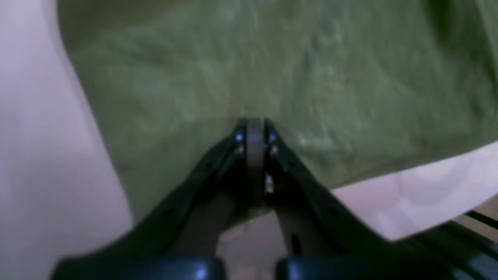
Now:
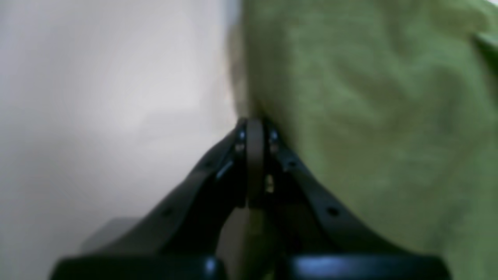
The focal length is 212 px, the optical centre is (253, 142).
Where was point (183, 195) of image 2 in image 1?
on the gripper
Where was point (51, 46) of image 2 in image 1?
out of view
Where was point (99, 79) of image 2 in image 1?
out of view
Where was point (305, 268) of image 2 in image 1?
on the gripper
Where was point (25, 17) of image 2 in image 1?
out of view
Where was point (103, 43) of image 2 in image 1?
out of view
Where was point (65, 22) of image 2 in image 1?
out of view
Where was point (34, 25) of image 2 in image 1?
out of view
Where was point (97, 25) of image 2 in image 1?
out of view
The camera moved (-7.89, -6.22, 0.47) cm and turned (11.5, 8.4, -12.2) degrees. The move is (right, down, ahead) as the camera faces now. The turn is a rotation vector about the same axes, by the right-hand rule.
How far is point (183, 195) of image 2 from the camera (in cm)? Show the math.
Match in image 1: it moves with the camera, so can't triangulate
Depth by eye ~ 6.8 cm
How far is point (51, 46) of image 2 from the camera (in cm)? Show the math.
Match in image 1: out of view, so can't triangulate
Depth by eye ~ 9.7 cm
